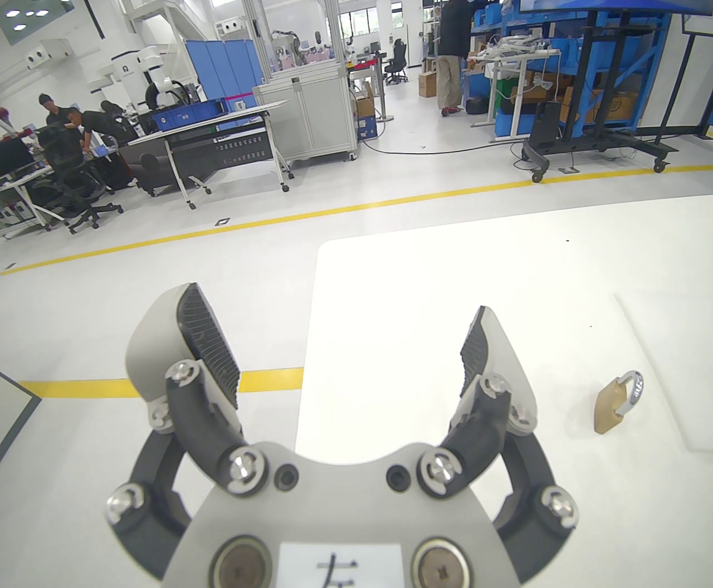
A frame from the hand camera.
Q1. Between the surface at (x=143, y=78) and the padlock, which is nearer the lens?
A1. The padlock

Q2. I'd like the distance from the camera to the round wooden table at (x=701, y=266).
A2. No round wooden table in view

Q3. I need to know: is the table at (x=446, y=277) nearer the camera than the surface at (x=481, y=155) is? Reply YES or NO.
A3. YES

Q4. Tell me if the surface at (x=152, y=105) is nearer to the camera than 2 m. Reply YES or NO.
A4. NO

